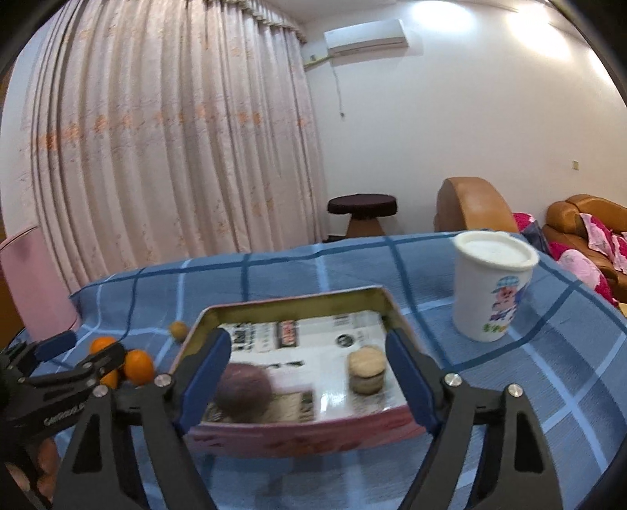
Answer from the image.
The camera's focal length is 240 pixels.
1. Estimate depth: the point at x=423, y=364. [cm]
7.9 centimetres
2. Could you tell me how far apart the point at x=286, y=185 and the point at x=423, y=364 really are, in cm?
208.2 centimetres
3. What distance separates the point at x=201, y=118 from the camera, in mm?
1075 millimetres
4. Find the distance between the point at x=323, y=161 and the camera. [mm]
2391 millimetres
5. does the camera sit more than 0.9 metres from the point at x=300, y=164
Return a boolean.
true
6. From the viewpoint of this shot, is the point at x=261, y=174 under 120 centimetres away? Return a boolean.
false
